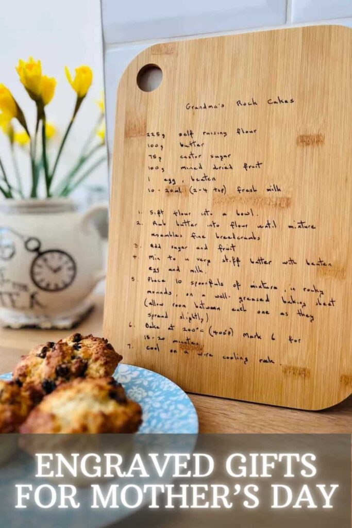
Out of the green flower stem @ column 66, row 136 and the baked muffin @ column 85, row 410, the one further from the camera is the green flower stem.
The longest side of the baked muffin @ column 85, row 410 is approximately six centimetres.
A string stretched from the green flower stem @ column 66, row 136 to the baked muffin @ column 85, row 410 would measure twenty-seven centimetres.
